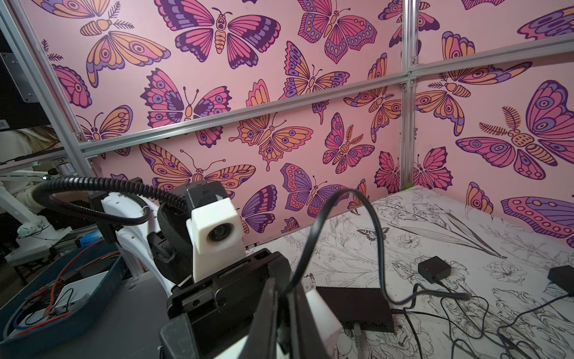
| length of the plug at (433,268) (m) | 0.06 |
